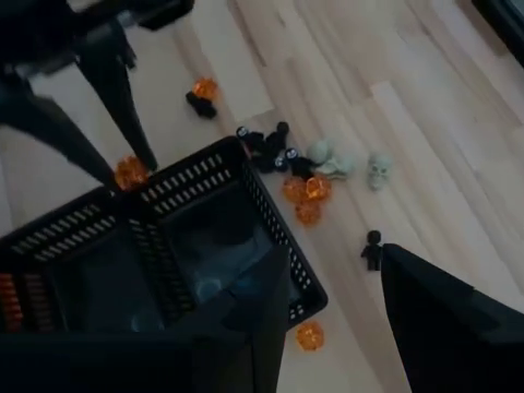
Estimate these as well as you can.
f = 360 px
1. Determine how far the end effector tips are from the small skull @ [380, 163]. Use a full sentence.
Measured at the fingertips, my distance to the small skull @ [380, 163] is 0.230 meters.
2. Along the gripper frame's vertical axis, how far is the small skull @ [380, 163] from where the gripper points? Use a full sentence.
The up/down offset of the small skull @ [380, 163] from the tool axis, in the end effector's frame, is 0.028 meters down.
